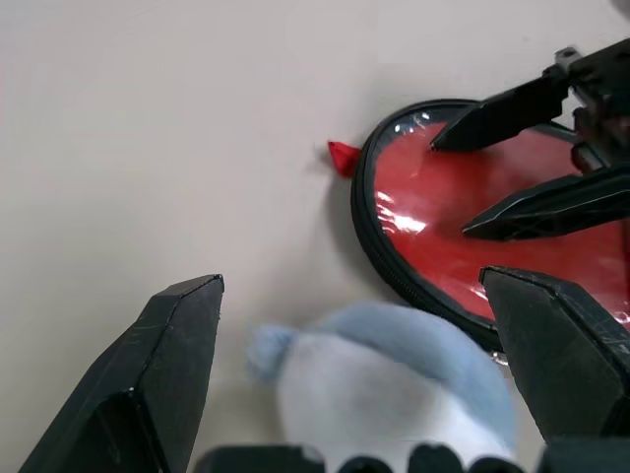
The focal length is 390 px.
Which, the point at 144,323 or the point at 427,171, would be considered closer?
the point at 144,323

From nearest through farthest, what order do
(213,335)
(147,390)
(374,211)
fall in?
1. (147,390)
2. (213,335)
3. (374,211)

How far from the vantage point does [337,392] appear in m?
0.110

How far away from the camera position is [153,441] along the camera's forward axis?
6.2cm

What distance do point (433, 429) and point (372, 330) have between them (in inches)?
1.29

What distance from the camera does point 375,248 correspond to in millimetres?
189

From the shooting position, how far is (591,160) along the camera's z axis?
0.609ft

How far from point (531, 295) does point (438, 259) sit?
10.8cm

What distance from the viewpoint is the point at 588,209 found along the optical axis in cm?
15.4

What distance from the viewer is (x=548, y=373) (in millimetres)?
76

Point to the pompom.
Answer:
[395,364]

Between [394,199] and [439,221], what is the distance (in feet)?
0.085

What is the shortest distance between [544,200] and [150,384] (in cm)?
16.5

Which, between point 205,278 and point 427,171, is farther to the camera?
point 427,171

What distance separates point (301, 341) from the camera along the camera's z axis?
0.129 meters

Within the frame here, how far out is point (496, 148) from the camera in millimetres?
233

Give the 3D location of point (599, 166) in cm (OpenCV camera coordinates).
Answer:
(13.4, -3.4, 18.0)

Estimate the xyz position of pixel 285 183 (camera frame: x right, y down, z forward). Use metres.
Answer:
(-0.017, -0.032, 0.225)
